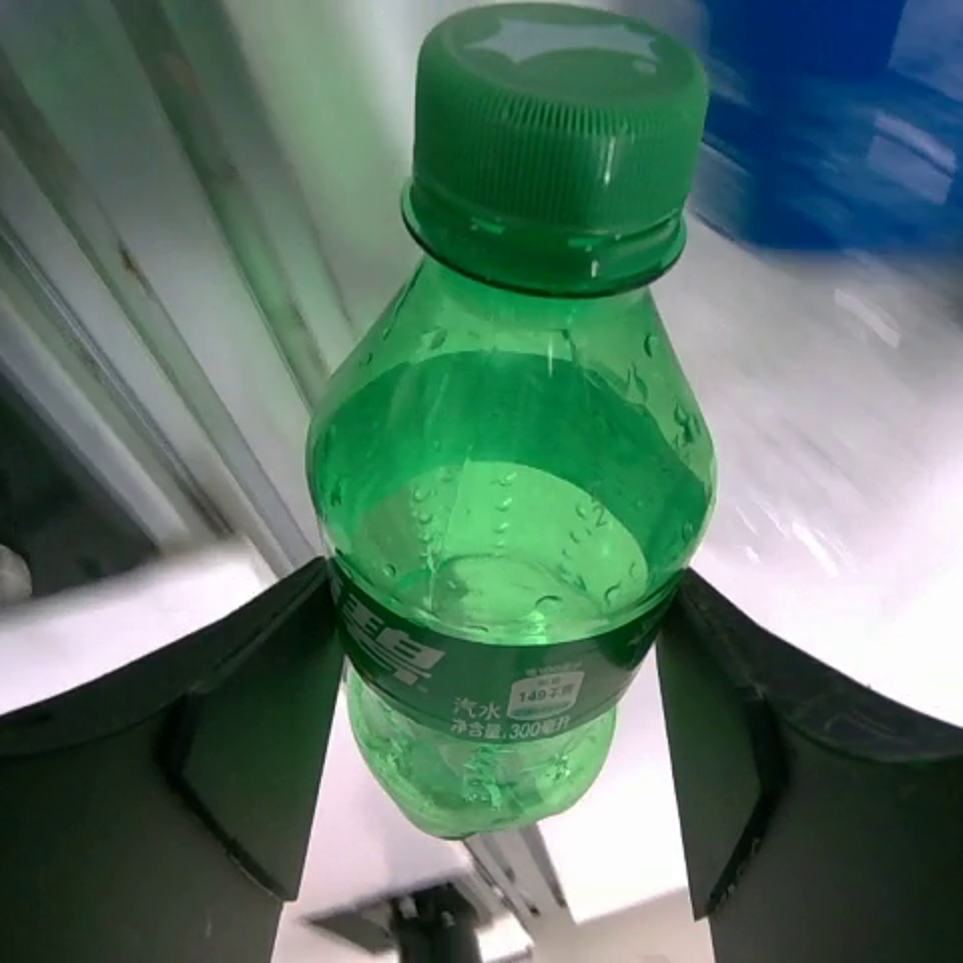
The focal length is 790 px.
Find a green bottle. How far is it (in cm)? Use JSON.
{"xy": [510, 450], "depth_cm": 9.5}
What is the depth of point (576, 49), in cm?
7.8
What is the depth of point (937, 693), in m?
0.527
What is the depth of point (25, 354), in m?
0.168
